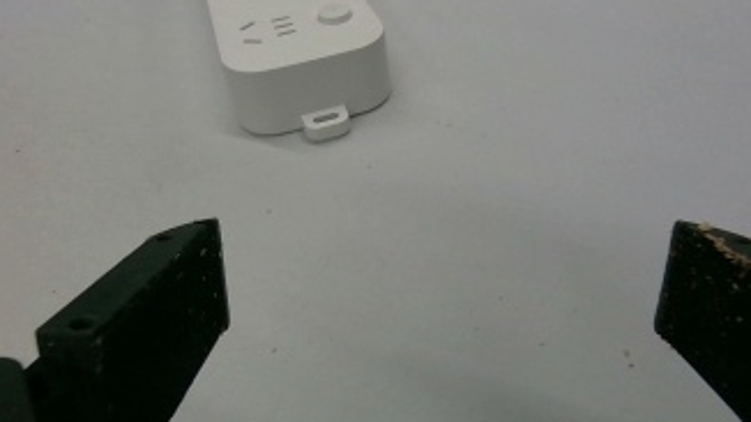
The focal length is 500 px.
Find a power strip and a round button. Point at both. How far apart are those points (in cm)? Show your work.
Power strip: pixel (293, 17), depth ~ 21.6 cm
Round button: pixel (335, 12), depth ~ 21.5 cm
Difference in the image plane ~ 1.8 cm
Depth difference = 21.6 - 21.5 = 0.1 cm
Total distance = sqrt(difference in the image plane**2 + depth difference**2) = sqrt(1.8**2 + 0.1**2) = 1.8 cm
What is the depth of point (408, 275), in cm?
16.3
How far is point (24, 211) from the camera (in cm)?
18.8
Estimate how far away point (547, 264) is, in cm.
16.3
